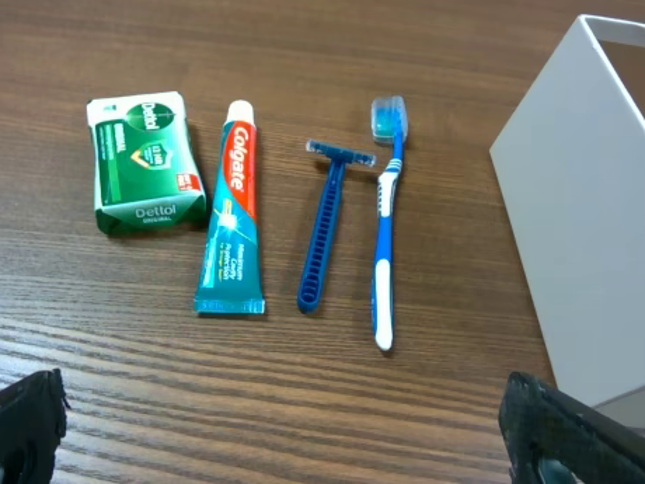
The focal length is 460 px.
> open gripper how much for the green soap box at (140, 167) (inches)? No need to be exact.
2 in.
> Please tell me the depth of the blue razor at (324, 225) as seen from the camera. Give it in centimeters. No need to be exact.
26 cm.
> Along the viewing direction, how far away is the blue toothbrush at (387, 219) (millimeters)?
265 mm.
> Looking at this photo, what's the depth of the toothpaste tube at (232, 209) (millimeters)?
247 mm.
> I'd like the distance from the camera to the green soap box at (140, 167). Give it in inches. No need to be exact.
9 in.
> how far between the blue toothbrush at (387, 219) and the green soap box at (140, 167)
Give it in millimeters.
141 mm.
